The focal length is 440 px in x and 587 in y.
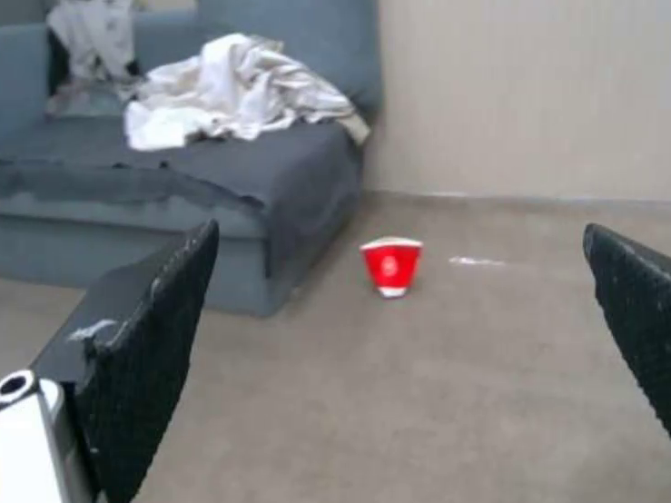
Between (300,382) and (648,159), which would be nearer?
(300,382)

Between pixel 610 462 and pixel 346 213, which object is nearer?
pixel 610 462

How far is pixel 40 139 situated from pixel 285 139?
2.658 feet

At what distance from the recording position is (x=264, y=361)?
95.8cm

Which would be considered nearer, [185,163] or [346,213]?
[185,163]

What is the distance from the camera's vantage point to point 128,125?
1303mm

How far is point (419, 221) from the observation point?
148.4 centimetres

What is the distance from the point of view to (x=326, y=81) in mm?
1467

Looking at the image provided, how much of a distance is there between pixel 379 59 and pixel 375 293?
0.73 m

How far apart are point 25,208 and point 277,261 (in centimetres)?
77.3

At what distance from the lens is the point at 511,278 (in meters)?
1.17

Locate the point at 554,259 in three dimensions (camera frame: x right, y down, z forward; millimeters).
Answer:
(615, 16, 1225)

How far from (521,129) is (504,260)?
1.490 feet

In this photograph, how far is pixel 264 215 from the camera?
96.8 centimetres

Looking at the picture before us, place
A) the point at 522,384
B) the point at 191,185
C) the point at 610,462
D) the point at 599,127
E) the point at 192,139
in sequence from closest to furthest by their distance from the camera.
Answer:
the point at 610,462 < the point at 522,384 < the point at 191,185 < the point at 192,139 < the point at 599,127

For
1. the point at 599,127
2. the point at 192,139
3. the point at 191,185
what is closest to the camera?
the point at 191,185

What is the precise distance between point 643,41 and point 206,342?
1438mm

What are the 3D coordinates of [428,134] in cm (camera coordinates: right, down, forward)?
(33.9, -31.9, 160.3)

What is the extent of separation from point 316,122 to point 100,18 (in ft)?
3.12

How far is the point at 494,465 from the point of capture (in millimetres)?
706

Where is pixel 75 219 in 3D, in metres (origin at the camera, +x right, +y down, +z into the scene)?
(-0.691, -0.065, 1.202)

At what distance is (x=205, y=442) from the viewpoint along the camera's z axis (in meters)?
0.78

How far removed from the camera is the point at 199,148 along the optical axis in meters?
1.18
